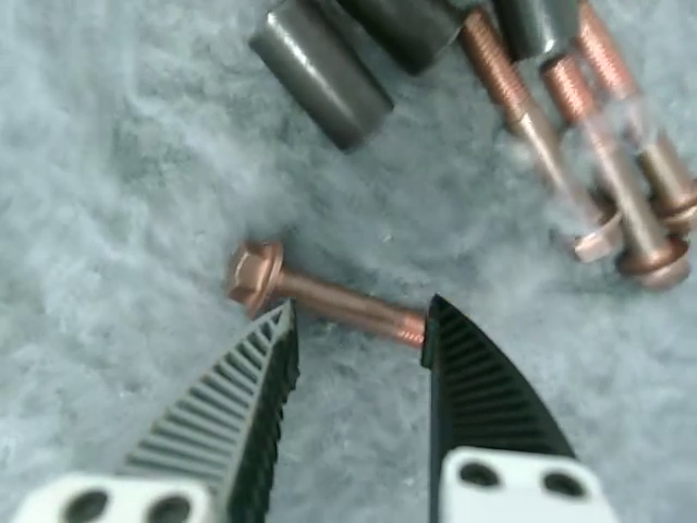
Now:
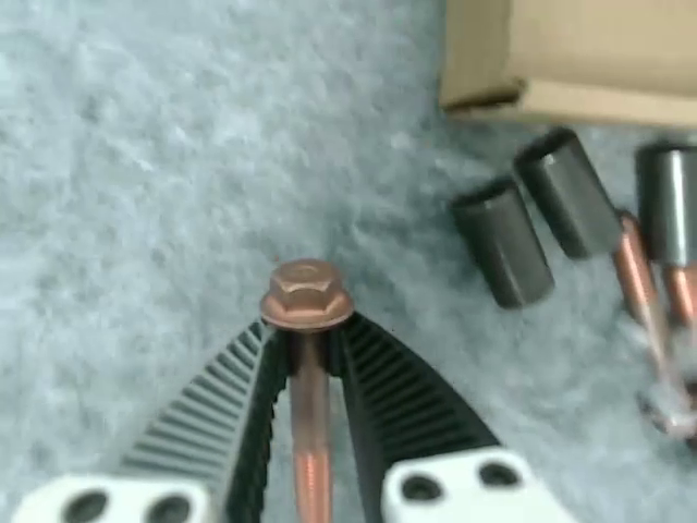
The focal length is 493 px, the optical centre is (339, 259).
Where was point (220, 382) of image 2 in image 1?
on the gripper
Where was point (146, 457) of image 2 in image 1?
on the gripper
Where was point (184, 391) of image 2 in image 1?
on the gripper
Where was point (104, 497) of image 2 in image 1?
on the gripper
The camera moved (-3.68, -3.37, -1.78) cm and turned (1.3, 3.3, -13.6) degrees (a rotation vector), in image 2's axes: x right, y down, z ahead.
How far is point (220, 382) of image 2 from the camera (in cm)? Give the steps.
Match in image 1: it moves with the camera, so can't triangulate
Depth by eye: about 9.4 cm
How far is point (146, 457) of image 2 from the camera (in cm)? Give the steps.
Match in image 1: it moves with the camera, so can't triangulate
Depth by eye: about 8.0 cm
